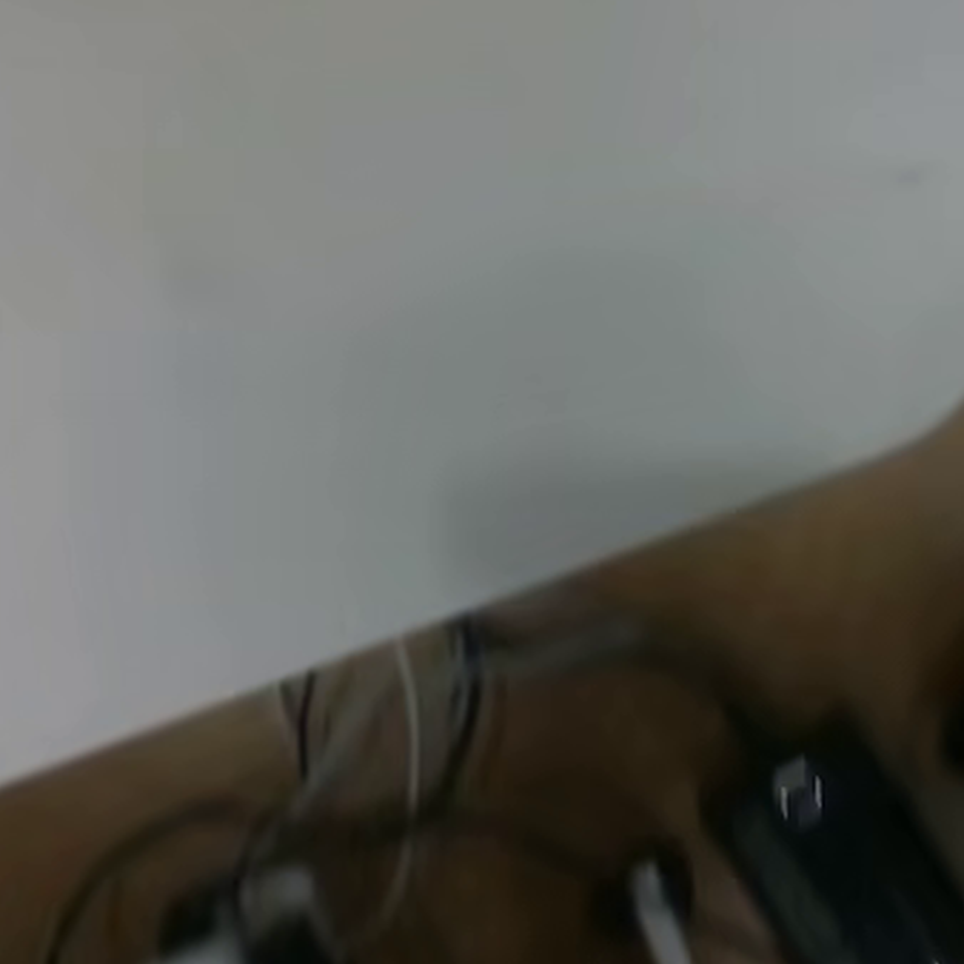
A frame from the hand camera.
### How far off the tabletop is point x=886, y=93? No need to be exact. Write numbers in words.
zero centimetres

